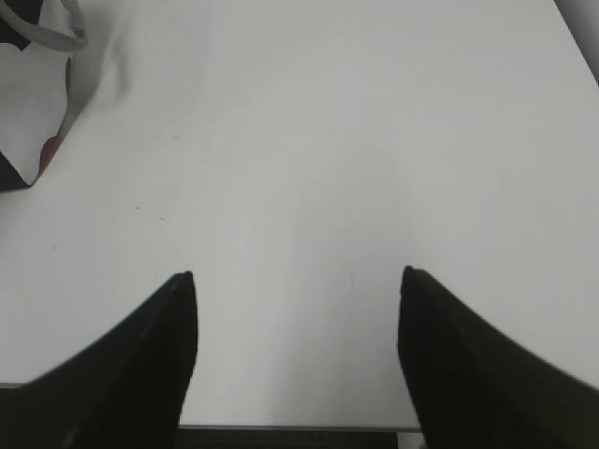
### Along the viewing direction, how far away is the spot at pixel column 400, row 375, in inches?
12.6

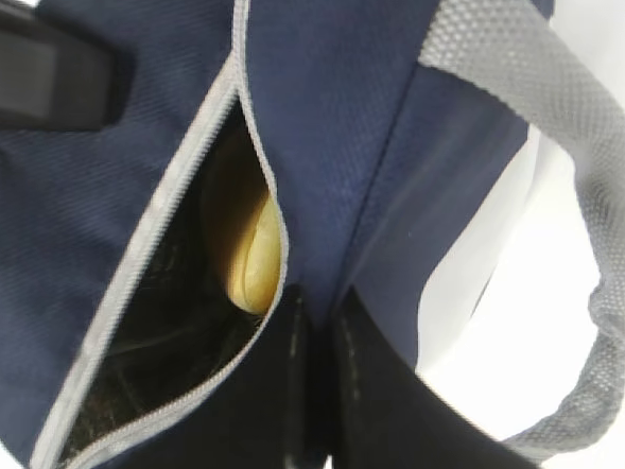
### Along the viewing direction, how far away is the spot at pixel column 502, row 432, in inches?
12.8

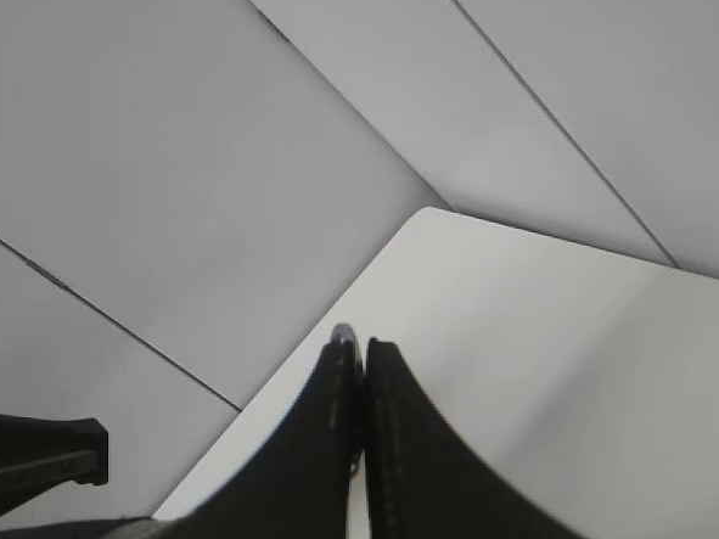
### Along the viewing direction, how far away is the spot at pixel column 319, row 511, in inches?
2.6

